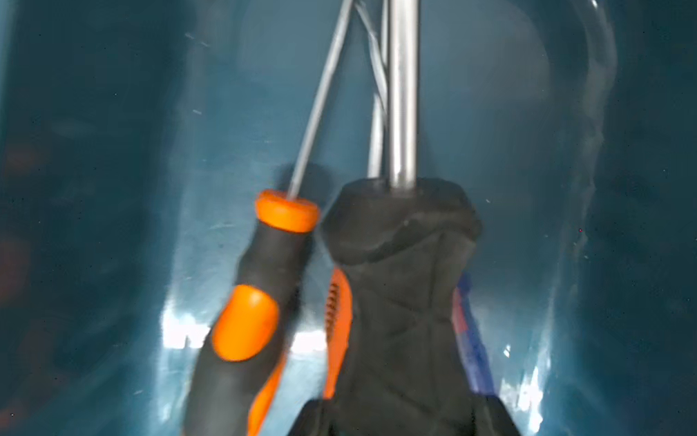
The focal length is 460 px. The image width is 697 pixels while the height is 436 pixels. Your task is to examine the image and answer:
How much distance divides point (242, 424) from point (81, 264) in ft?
0.195

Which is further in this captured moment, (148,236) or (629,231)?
(148,236)

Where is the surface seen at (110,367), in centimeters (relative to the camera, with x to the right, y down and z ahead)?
(-6.8, 4.0, 15.3)

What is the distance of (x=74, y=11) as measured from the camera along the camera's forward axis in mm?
108

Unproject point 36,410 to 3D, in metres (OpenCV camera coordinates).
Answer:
(-0.073, 0.042, 0.128)

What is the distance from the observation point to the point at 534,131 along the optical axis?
14.7 centimetres

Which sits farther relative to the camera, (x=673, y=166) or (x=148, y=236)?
(x=148, y=236)

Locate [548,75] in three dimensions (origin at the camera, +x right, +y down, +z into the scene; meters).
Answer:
(0.067, -0.044, 0.144)

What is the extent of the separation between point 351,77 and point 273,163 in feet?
0.119

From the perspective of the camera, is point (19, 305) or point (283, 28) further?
point (283, 28)

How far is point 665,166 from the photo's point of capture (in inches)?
4.58

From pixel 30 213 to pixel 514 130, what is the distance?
0.131 m

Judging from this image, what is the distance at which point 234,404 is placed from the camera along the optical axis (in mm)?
142

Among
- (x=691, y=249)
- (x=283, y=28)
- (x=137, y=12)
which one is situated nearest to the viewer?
(x=691, y=249)

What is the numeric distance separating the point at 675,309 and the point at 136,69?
0.506ft

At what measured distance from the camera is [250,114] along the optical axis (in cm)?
15.3

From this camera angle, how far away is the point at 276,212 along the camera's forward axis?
14.2 centimetres

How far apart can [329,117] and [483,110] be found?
0.051 m

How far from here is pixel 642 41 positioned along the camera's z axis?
0.415ft

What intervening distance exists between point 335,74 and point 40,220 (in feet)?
0.276

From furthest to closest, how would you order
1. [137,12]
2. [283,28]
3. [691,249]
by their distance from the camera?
[283,28], [137,12], [691,249]

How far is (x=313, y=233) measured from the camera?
0.154 metres

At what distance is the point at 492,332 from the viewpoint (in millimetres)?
158
